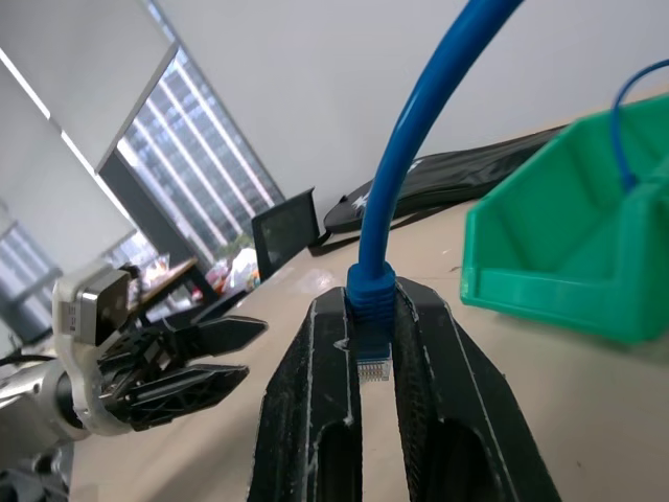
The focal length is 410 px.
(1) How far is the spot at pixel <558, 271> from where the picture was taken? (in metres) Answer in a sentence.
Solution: Relative to the camera, the spot at pixel <558, 271> sits at a depth of 0.269 metres.
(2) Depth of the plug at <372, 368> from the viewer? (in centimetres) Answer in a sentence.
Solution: The camera sees the plug at <372, 368> at a depth of 9.6 centimetres.
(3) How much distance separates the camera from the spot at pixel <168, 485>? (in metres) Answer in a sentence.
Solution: The spot at pixel <168, 485> sits 0.326 metres from the camera.
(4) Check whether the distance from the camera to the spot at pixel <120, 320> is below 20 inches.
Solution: yep
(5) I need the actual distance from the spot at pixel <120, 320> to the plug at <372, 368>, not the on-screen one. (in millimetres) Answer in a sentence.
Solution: Going straight from the spot at pixel <120, 320> to the plug at <372, 368> covers 233 millimetres.
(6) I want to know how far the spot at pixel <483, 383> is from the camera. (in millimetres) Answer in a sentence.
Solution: In camera coordinates, the spot at pixel <483, 383> has a depth of 64 millimetres.
